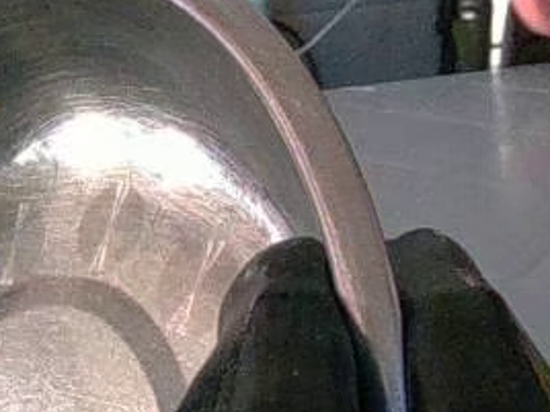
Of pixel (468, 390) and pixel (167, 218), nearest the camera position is pixel (468, 390).
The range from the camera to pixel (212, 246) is 13.4 centimeters.
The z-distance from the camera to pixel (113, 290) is 14.7 centimeters.
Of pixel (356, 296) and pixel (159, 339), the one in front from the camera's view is pixel (356, 296).
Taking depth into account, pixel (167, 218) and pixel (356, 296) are 7.2 centimeters apart.
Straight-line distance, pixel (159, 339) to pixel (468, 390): 7.9 centimeters.
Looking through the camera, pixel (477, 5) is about 84.0 centimeters away.
